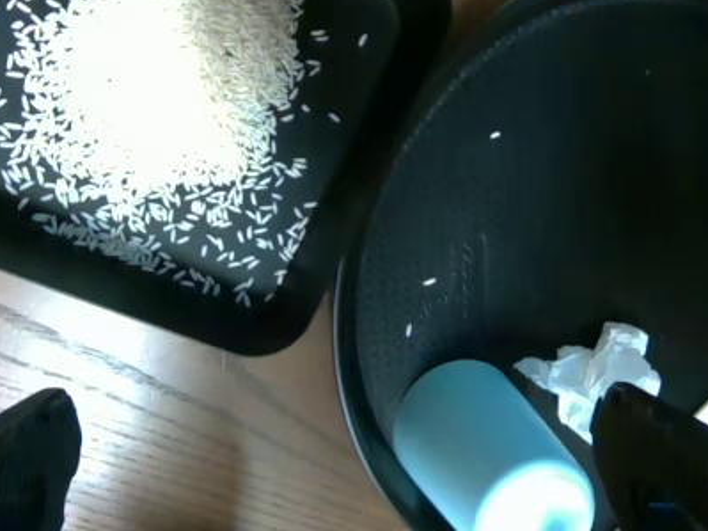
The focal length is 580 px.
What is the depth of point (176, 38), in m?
0.253
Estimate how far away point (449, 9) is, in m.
0.241
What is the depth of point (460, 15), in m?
0.286
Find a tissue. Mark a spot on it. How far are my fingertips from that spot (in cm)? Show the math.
Where the fingertips would meet: at (332, 416), depth ≈ 9.5 cm
Tissue: at (588, 370), depth ≈ 31.4 cm
Forward = object depth - fingertip depth = 31.4 - 9.5 = 21.9 cm
Right of the fingertips ≈ 13.8 cm
Down from the fingertips ≈ 5.3 cm
Straight-line distance = sqrt(forward^2 + right^2 + down^2) = sqrt(21.9^2 + 13.8^2 + 5.3^2) = 26.4 cm
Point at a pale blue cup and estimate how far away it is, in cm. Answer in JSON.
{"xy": [485, 459], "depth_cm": 25.2}
